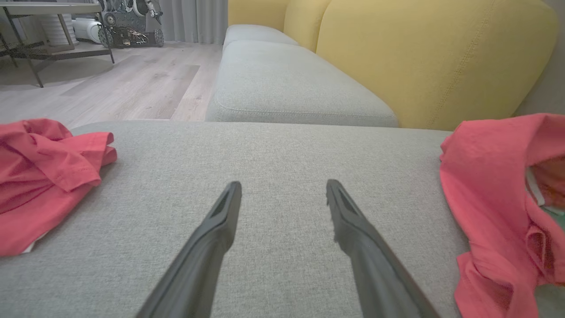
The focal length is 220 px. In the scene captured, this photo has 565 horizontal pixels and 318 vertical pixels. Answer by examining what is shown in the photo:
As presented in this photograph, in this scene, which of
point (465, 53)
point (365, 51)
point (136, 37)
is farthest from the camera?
point (136, 37)

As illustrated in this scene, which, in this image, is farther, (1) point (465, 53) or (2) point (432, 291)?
(1) point (465, 53)

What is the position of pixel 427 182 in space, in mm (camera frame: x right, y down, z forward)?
(191, 19, 283)

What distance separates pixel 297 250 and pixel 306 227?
26 mm

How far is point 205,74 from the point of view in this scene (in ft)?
6.268

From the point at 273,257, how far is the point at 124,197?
0.542 feet

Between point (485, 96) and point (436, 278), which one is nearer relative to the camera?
point (436, 278)

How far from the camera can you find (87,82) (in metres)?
1.464

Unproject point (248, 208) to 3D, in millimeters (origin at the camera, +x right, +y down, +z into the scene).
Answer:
(-35, 40, 220)

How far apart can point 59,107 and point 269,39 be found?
1346mm

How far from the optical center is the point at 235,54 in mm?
976

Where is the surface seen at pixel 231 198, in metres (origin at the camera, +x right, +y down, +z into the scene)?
(-0.022, 0.013, 0.092)

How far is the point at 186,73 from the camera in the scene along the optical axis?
6.177ft

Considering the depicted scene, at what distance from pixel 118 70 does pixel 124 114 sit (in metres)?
0.946

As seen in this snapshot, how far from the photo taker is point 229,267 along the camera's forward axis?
171 mm

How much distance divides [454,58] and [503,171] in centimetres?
48.4

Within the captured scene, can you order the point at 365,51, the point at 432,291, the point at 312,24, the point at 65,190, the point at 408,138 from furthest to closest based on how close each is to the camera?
the point at 312,24 → the point at 365,51 → the point at 408,138 → the point at 65,190 → the point at 432,291

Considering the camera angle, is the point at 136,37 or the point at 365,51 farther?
the point at 136,37

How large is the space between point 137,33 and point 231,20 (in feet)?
3.710

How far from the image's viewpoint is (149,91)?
144.5 cm

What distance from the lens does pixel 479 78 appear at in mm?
525

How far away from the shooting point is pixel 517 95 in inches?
22.40

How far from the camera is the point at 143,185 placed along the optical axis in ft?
0.765
